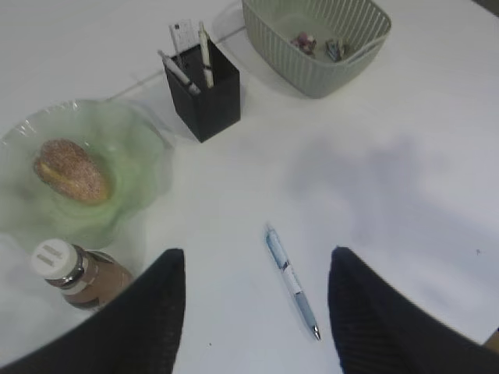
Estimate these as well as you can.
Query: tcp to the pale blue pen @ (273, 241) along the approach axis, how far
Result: Roughly 31.8 centimeters ahead of the tips.
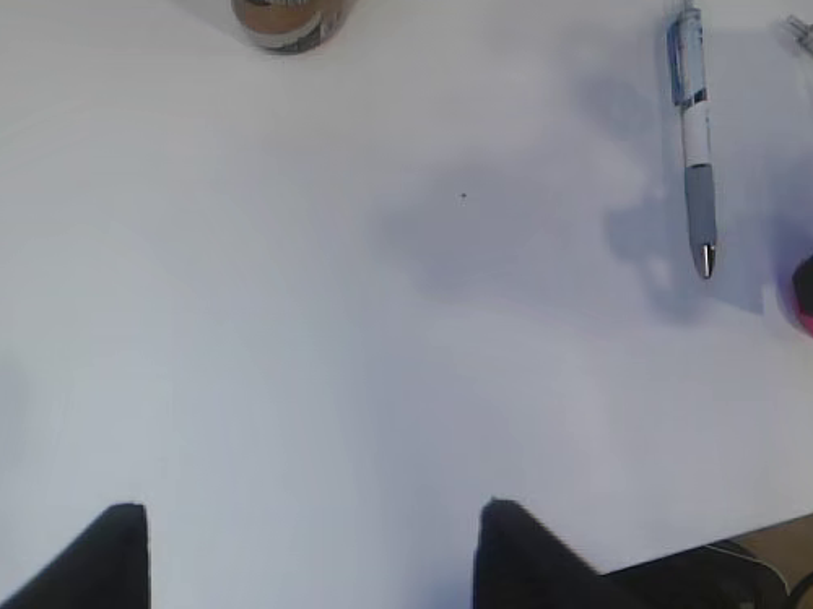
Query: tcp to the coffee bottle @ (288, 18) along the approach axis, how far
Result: Roughly 30.2 centimeters ahead of the tips.
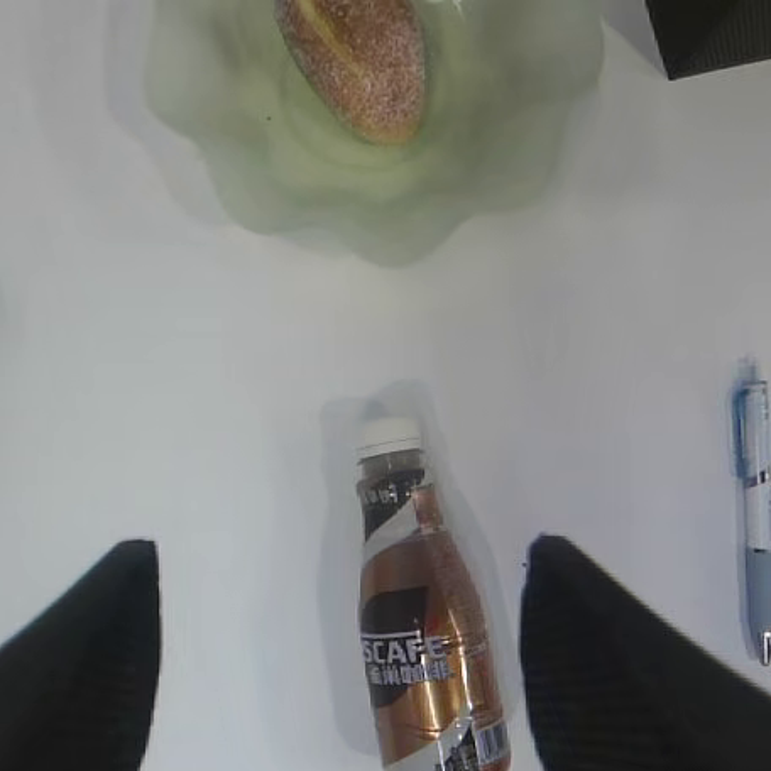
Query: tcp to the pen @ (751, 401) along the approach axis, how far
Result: Roughly 28.8 centimeters ahead of the tips.
